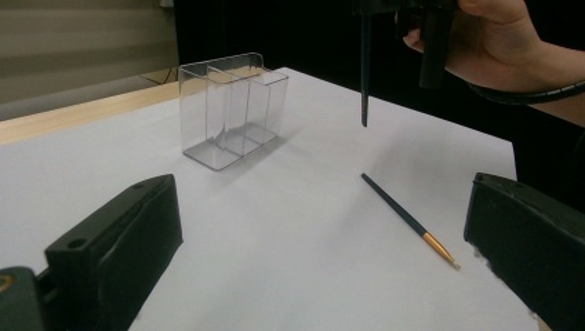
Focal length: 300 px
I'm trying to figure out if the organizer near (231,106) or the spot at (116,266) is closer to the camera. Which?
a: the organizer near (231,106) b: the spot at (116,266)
b
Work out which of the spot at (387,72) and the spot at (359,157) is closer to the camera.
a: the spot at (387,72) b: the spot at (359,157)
b
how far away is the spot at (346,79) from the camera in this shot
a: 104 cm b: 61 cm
a
